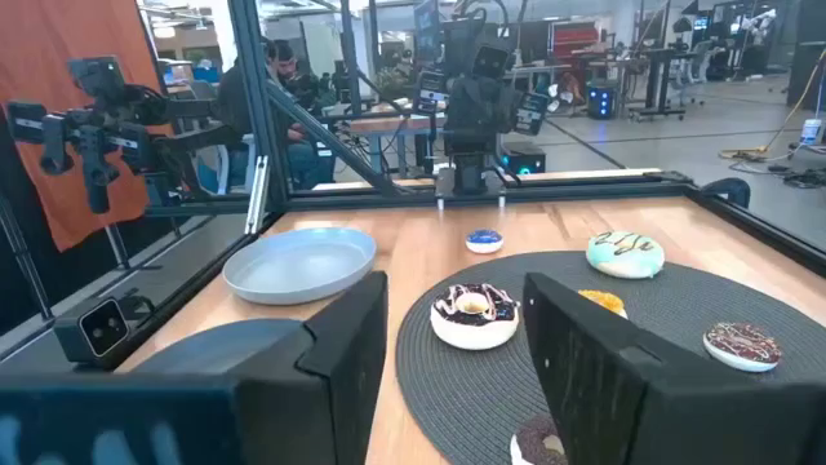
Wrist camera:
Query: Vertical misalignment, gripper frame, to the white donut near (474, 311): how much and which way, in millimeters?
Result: 143 mm down
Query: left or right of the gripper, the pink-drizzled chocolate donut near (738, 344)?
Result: right
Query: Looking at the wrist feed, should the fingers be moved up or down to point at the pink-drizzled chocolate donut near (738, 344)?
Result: down
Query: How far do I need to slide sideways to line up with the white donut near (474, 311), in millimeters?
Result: 44 mm right
